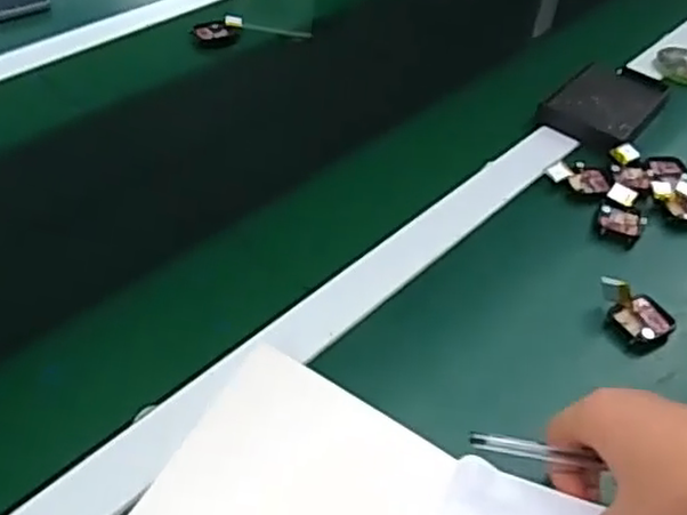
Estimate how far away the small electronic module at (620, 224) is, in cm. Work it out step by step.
Edges: (595, 215), (643, 231)
Physical span ≈ 4.4 cm
Apparent span = √((643 - 595)² + (231 - 215)²) = 51 px
Focal length ≈ 760 px
Distance from the camera = focal length × physical span / apparent span = 760 × 4.4 / 51 = 65.6 cm
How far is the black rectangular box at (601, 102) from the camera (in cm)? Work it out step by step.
Edges: (536, 120), (667, 91)
Physical span ≈ 14.0 cm
Apparent span = √((667 - 536)² + (120 - 91)²) = 134 px
Distance from the camera = focal length × physical span / apparent span = 760 × 14.0 / 134 = 79.4 cm
